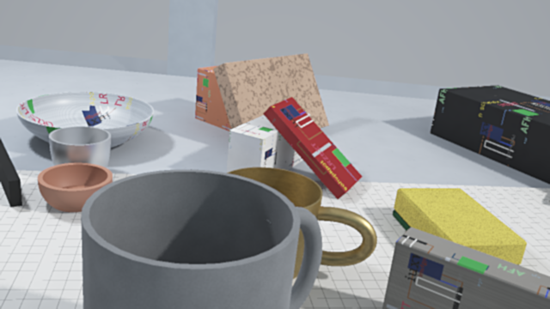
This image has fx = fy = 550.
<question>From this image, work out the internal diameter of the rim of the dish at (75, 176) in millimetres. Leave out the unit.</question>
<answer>49</answer>
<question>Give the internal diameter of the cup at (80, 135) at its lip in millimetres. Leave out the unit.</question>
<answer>48</answer>
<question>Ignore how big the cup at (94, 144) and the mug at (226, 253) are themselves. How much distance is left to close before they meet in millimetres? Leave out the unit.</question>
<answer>208</answer>
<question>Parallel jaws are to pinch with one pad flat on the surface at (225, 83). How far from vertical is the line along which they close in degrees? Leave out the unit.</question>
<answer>89</answer>
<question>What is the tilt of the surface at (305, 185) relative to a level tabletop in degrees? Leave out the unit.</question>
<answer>89</answer>
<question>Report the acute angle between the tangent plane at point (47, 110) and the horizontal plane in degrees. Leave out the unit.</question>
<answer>49</answer>
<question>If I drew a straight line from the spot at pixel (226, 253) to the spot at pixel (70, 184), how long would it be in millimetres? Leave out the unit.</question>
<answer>228</answer>
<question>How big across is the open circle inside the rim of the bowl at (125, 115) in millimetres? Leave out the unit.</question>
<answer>132</answer>
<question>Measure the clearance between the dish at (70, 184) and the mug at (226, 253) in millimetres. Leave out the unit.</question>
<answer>153</answer>
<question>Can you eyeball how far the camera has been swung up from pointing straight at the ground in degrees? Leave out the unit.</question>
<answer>70</answer>
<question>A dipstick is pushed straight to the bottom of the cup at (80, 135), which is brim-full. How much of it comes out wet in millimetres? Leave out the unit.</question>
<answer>36</answer>
